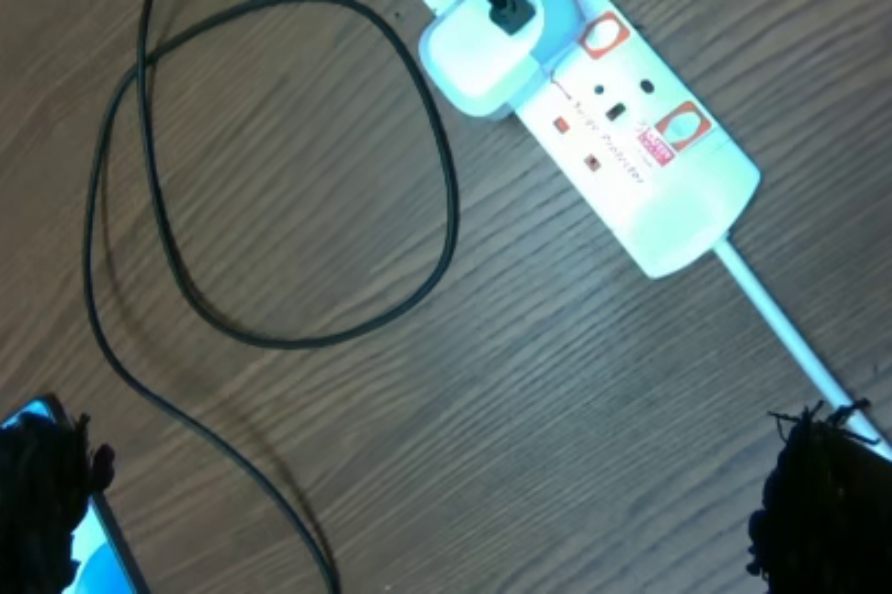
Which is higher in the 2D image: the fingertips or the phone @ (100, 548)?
In the 2D image, the fingertips appear higher than the phone @ (100, 548).
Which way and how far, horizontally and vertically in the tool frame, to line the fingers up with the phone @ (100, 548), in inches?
To center the phone @ (100, 548) on the tool axis, the gripper moves 8.1 inches to the left and 12.1 inches down.
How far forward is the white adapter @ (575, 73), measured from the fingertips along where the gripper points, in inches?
The gripper's remaining advance to be level with the white adapter @ (575, 73) is 9.6 inches.
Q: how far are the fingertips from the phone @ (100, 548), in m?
The gap between the jaw tips and the phone @ (100, 548) is about 0.438 meters.
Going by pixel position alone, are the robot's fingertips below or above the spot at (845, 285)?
In the image, the robot's fingertips are below the spot at (845, 285).
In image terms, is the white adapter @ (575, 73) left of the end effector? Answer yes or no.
No
